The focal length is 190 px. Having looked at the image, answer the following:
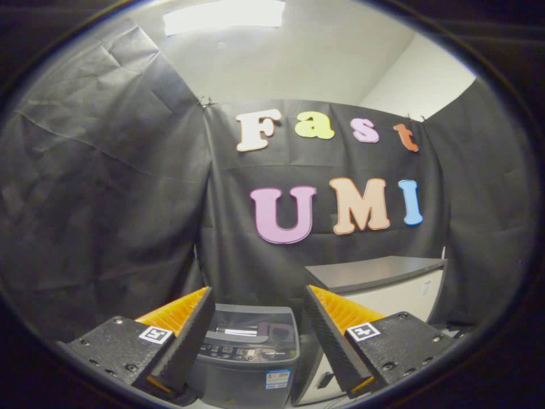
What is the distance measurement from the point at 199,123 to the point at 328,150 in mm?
740

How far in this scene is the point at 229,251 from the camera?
2.717ft

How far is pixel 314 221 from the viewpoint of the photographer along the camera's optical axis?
83.5 centimetres

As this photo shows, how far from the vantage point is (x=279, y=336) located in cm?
40.6

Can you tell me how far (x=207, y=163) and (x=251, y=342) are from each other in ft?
2.94

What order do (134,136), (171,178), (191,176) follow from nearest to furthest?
(134,136) → (171,178) → (191,176)

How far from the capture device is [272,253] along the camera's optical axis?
32.72 inches

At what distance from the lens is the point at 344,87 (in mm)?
1671

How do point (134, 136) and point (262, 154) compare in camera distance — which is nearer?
point (134, 136)

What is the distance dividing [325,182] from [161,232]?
0.75 m

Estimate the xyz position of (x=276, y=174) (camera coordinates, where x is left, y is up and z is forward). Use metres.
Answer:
(-0.019, 0.170, 0.894)

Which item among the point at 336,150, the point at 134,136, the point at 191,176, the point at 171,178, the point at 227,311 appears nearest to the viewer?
the point at 134,136

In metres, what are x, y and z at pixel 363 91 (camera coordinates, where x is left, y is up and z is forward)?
(-1.164, 1.644, 1.699)

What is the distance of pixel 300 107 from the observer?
3.283 ft

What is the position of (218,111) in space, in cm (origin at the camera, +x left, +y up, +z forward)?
(33.7, 69.2, 101.7)

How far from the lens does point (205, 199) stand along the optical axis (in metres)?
0.84

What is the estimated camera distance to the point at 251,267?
821 millimetres

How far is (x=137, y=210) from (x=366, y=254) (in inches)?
38.35

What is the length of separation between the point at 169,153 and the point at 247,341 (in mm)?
818

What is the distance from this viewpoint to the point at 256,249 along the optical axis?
83.8 centimetres

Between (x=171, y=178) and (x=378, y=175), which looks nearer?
(x=171, y=178)

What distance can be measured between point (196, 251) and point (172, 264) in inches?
7.94

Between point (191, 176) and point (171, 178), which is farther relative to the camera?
point (191, 176)
